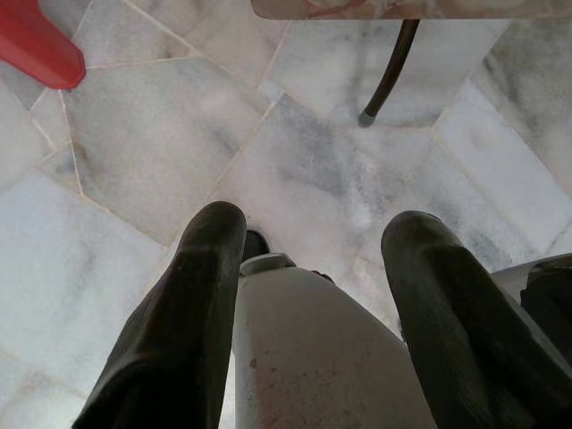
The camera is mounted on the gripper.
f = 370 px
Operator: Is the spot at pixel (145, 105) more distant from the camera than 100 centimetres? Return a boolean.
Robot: false
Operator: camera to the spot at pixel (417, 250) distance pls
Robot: ~8.3 centimetres
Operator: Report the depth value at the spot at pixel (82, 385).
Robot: ~61.2 centimetres
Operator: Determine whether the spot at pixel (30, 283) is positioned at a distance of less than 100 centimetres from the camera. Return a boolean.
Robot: true
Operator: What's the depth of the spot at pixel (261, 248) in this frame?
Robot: ~61.4 centimetres
